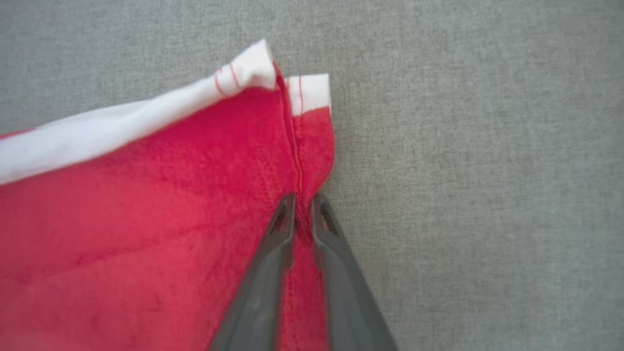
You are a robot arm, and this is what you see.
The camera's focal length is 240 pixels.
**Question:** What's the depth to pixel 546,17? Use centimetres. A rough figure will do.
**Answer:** About 10 cm

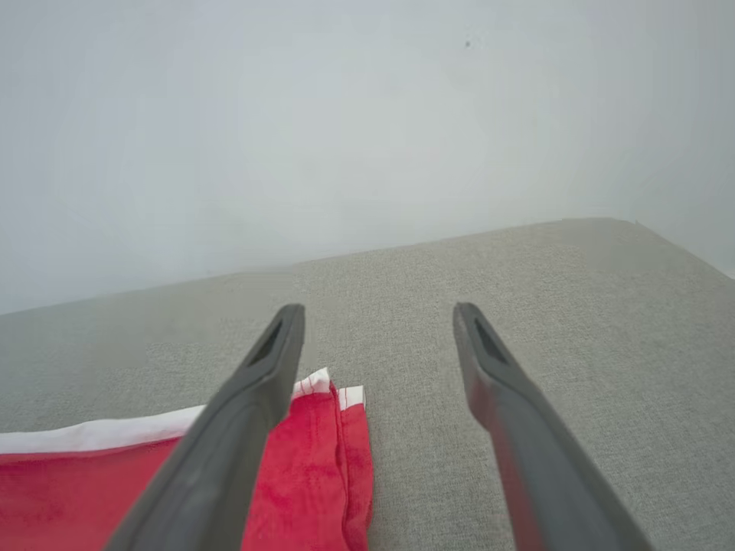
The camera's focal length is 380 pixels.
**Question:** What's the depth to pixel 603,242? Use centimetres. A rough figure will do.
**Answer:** About 39 cm

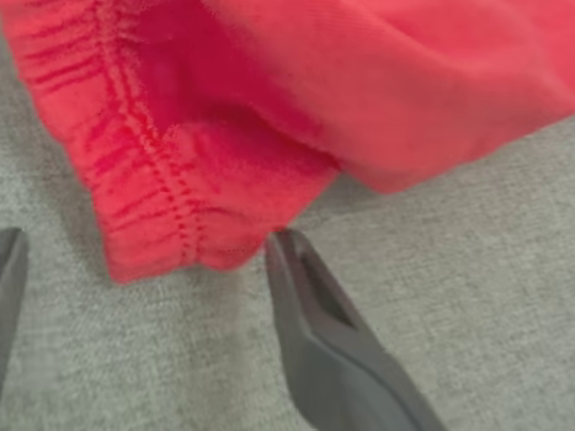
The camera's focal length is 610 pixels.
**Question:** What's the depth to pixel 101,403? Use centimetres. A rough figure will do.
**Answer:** About 9 cm

